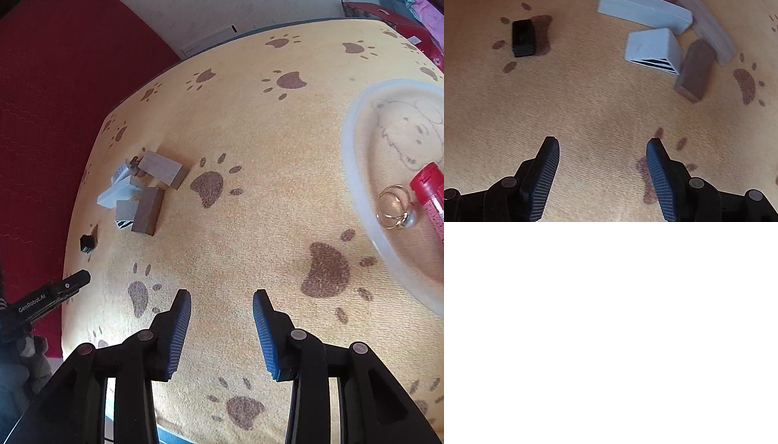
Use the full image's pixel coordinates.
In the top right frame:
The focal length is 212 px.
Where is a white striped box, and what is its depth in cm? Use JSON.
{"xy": [652, 51], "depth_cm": 17.9}
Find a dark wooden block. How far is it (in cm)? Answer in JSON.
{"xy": [695, 71], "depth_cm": 18.7}
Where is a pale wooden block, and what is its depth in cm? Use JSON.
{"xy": [707, 26], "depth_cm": 20.6}
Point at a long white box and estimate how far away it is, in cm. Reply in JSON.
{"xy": [644, 9], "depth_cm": 18.4}
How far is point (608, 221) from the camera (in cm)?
15.3
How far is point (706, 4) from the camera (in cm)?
23.5
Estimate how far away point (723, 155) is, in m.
0.19
